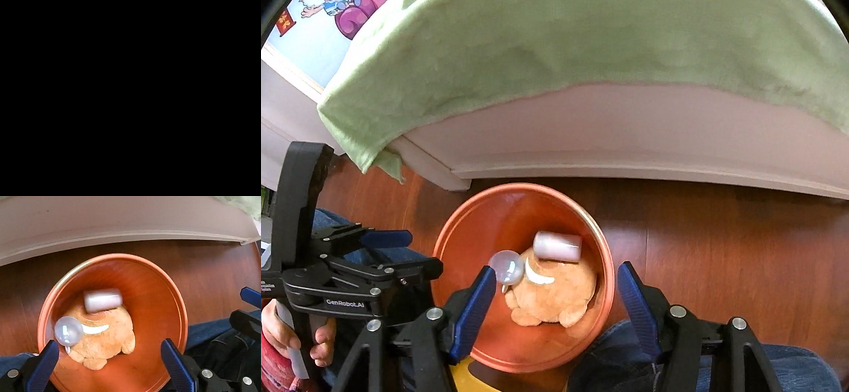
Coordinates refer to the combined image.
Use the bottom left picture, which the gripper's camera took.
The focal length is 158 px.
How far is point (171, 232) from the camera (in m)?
0.48
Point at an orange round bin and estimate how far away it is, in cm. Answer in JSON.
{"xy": [175, 299], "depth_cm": 25.9}
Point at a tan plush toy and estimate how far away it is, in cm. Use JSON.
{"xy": [106, 345], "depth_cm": 35.4}
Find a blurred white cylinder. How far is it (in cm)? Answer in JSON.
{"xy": [102, 300], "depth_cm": 34.4}
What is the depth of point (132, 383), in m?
0.26
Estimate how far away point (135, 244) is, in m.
0.54
